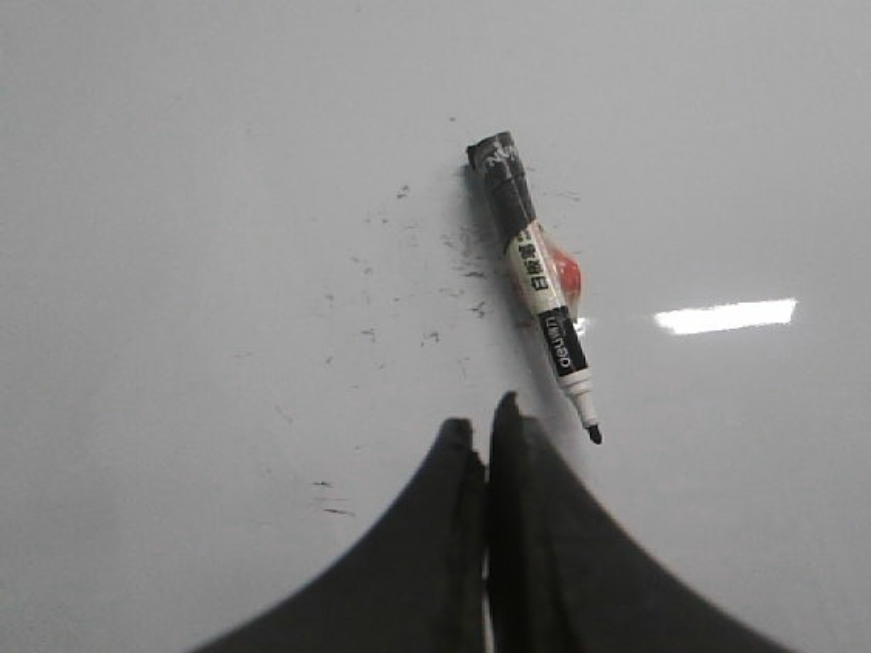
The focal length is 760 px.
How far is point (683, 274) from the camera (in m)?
0.346
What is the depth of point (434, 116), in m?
0.354
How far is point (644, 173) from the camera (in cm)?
35.1
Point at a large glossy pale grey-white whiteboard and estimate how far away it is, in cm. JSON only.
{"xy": [255, 294], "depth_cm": 34.3}
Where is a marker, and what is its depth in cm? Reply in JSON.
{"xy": [496, 159], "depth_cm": 32.3}
